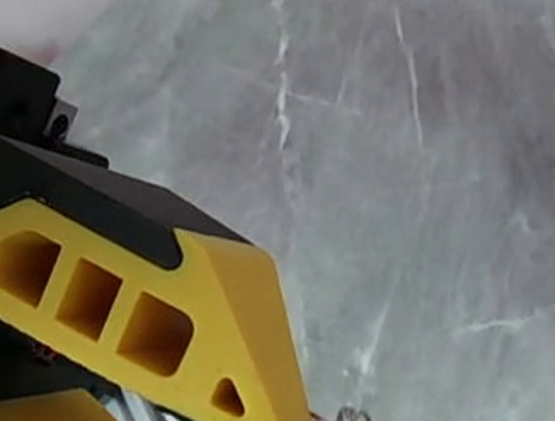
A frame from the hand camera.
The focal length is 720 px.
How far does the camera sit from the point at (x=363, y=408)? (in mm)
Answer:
408mm, roughly.
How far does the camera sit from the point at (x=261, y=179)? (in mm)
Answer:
513mm, roughly.
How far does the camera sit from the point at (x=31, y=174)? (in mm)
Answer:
103mm, roughly.
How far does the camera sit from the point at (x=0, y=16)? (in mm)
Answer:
687mm, roughly.
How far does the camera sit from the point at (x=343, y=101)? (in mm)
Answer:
506mm, roughly.
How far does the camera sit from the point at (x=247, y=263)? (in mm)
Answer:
116mm, roughly.
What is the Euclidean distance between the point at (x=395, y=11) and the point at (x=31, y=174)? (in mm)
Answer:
I get 455mm.
